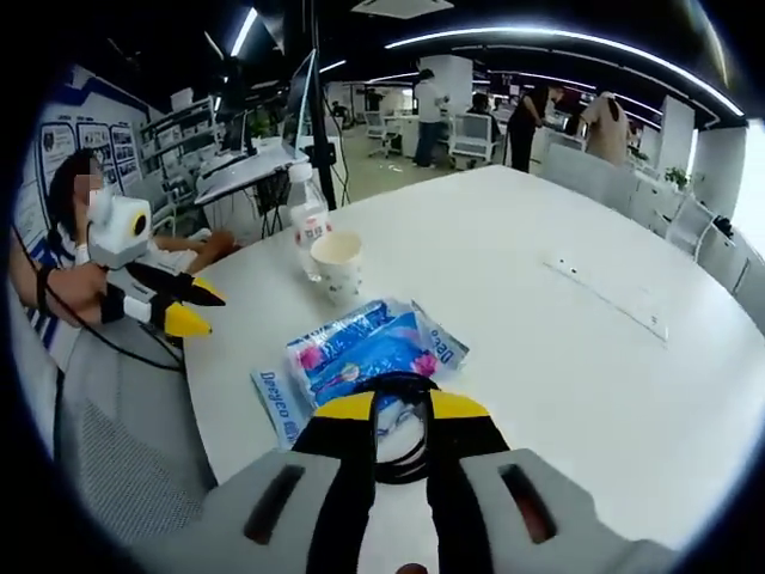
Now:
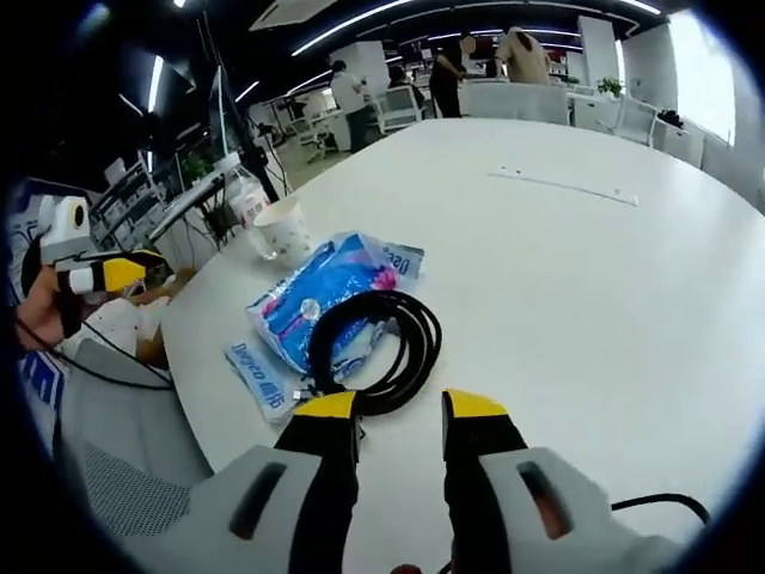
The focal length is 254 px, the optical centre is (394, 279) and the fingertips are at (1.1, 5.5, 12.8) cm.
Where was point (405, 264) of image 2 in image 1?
[448, 355]
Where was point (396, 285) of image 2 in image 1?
[433, 373]
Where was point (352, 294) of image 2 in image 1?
[392, 369]
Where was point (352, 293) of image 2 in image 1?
[392, 367]
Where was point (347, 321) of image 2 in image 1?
[381, 394]
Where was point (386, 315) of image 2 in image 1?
[417, 399]
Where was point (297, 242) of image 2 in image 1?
[349, 285]
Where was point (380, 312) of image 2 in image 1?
[412, 396]
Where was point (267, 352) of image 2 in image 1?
[296, 393]
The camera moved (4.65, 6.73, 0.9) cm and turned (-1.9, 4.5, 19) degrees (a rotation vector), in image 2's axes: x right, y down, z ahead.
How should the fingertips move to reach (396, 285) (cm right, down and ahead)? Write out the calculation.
Same point in image 1: (433, 373)
Lens distortion: too large to triangulate
Estimated depth ≈ 24.6 cm
Right of the camera = (x - centre x) × depth / focal length = (396 - 394) × 24.6 / 254 = 0.2 cm
Down from the camera = (y - centre y) × depth / focal length = (285 - 279) × 24.6 / 254 = 0.6 cm
Offset = (right, down, depth) - fingertips = (0.2, 0.6, 24.6) - (1.1, 5.5, 12.8) = (-0.9, -4.9, 11.8) cm
Between the fingers? no
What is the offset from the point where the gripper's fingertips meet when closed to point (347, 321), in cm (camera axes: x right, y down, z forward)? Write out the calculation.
Same point in image 1: (381, 394)
Lens distortion: too large to triangulate
Estimated depth ≈ 22.0 cm
Right of the camera = (x - centre x) × depth / focal length = (347 - 394) × 22.0 / 254 = -4.1 cm
Down from the camera = (y - centre y) × depth / focal length = (321 - 279) × 22.0 / 254 = 3.6 cm
Offset = (right, down, depth) - fingertips = (-4.1, 3.6, 22.0) - (1.1, 5.5, 12.8) = (-5.2, -1.9, 9.2) cm
Between the fingers? no
